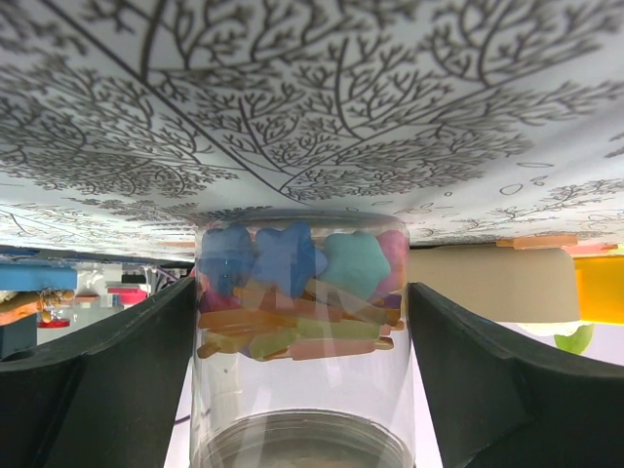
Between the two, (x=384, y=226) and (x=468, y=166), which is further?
(x=384, y=226)

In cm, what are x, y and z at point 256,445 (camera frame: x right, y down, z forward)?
(-1.4, 6.1, 11.2)

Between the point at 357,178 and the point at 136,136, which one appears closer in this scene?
the point at 136,136

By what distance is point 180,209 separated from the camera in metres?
0.116

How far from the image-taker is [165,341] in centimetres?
10.5

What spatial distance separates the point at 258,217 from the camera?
0.119 metres

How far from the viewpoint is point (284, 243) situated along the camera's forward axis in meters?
0.113

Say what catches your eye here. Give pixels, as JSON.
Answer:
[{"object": "clear jar", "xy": [303, 332]}]

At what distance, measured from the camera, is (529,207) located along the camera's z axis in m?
0.112

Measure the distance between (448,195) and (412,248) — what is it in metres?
0.150

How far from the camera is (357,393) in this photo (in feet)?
0.377

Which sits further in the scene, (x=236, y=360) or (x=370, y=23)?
(x=236, y=360)

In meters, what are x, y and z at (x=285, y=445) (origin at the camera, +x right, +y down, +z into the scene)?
(-0.006, 0.060, 0.110)

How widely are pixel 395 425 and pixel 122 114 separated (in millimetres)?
119

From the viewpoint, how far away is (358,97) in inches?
1.74

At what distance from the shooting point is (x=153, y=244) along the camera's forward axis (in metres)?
0.234

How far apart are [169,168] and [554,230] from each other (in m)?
0.163

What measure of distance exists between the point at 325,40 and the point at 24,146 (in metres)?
0.054
